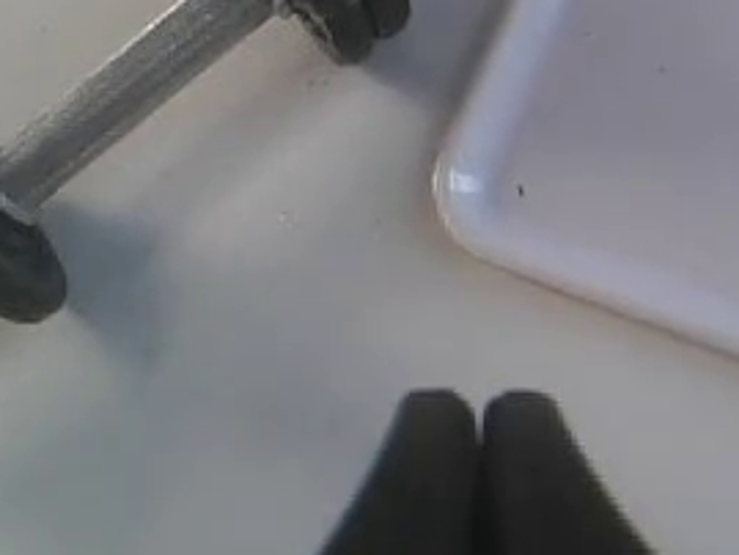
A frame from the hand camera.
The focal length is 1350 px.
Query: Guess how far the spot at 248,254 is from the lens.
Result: 0.539 m
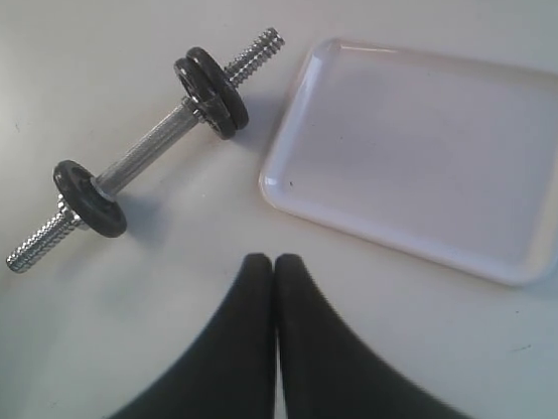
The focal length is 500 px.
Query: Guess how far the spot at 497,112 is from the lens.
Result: 0.487 m
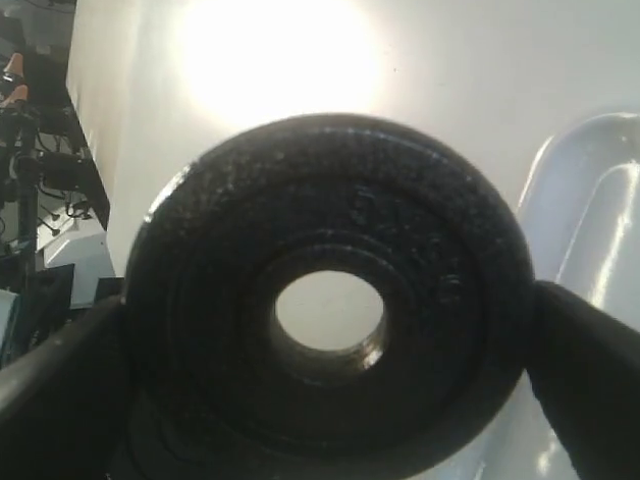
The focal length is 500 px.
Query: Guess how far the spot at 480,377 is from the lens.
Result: 0.119 m
